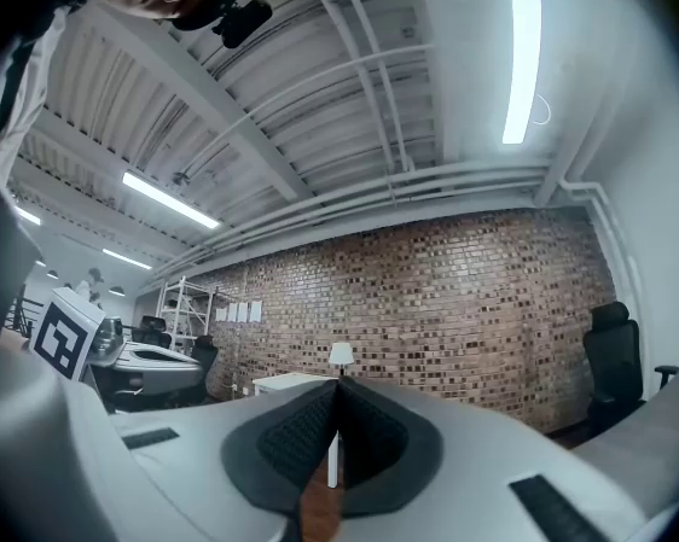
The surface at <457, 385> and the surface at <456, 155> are 1938 mm apart.
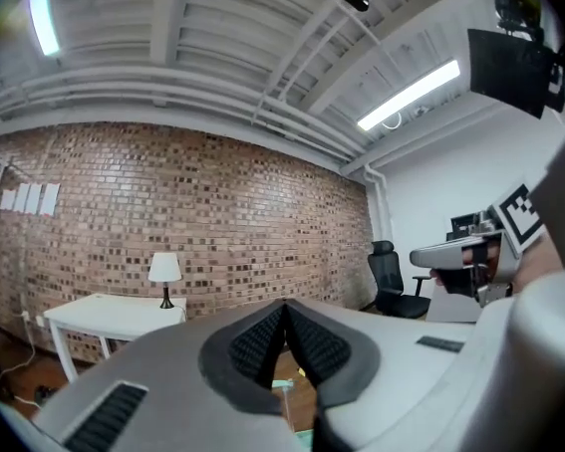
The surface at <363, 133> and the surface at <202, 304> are 2957 mm apart.
